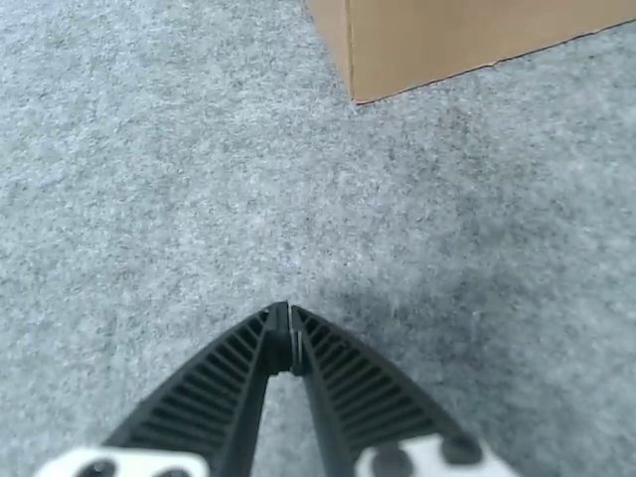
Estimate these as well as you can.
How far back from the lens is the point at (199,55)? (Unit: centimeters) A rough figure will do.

23 cm

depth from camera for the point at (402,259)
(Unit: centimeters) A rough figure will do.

18 cm

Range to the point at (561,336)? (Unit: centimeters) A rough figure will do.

16 cm

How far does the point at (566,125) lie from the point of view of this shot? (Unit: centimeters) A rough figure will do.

19 cm

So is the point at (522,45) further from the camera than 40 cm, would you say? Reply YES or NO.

NO

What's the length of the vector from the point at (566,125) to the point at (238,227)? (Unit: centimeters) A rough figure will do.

15 cm

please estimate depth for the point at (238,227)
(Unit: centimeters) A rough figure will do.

19 cm

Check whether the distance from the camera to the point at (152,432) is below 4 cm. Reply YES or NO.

NO

